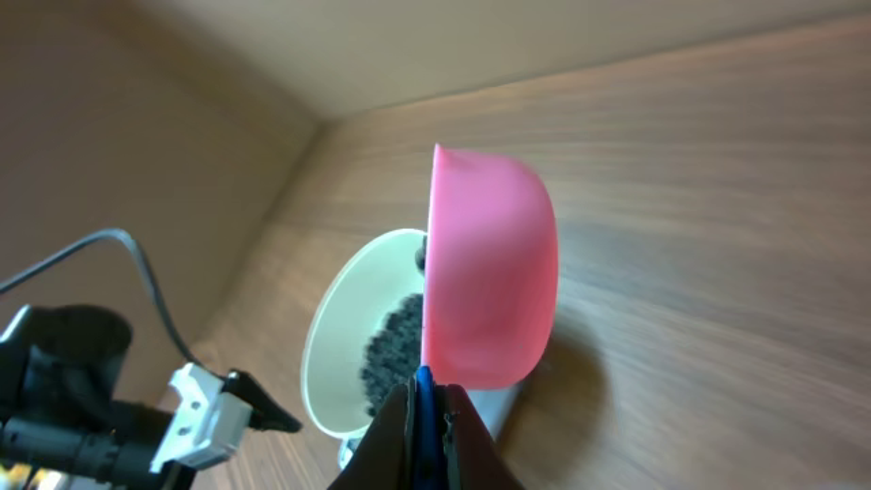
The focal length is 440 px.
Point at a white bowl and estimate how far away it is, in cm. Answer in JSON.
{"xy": [379, 278], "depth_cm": 41.3}
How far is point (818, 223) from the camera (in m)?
0.253
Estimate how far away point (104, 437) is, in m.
0.314
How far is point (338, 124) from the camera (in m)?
0.956
